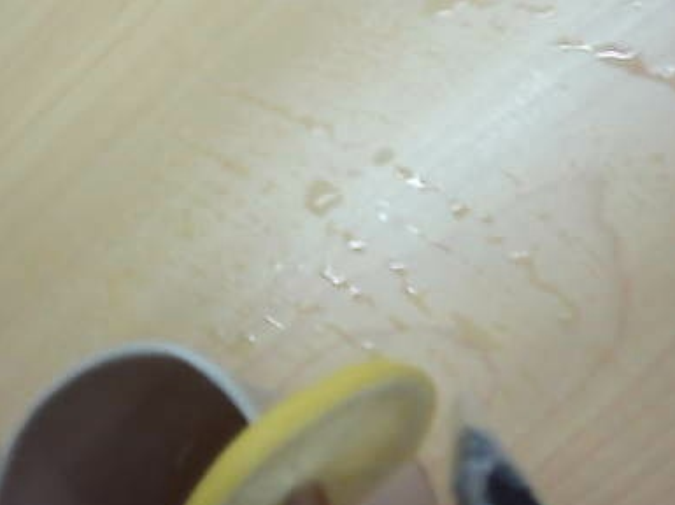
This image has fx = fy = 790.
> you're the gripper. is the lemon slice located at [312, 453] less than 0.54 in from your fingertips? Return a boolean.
false
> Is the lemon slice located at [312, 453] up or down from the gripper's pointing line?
down
